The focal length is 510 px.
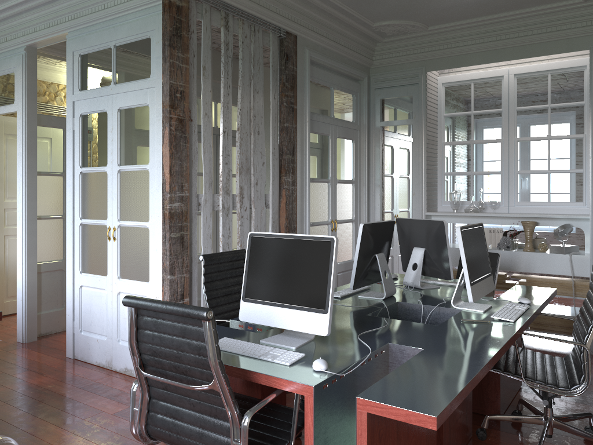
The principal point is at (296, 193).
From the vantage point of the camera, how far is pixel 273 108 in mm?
4272

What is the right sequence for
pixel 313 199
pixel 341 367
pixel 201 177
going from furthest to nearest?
pixel 201 177 > pixel 313 199 > pixel 341 367

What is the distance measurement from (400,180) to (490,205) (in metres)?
1.53

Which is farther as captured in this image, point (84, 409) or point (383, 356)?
point (84, 409)

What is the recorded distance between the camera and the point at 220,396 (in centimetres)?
171

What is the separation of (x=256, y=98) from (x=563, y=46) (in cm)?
282

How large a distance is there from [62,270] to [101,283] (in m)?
1.35

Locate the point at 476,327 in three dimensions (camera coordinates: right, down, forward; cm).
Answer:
(90, 66, 256)

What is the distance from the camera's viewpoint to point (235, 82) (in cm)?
603

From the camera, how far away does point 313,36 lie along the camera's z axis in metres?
4.59

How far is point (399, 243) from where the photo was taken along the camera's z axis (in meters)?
3.88

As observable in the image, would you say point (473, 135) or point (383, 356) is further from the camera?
point (473, 135)

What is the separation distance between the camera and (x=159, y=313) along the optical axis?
183 centimetres

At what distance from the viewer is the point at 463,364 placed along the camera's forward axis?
2.00 metres

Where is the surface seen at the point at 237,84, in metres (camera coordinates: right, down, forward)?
(-0.69, -1.29, 6.05)

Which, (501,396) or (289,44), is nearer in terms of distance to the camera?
(501,396)

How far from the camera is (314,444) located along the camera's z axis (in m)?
1.77

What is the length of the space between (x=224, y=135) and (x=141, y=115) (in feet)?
2.20

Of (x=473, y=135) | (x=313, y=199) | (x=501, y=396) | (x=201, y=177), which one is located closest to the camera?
(x=501, y=396)

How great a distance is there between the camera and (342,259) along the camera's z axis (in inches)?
208

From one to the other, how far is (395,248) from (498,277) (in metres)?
1.62

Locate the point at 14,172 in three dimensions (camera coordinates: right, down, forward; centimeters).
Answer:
(-327, -24, 595)

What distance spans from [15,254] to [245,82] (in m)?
3.82
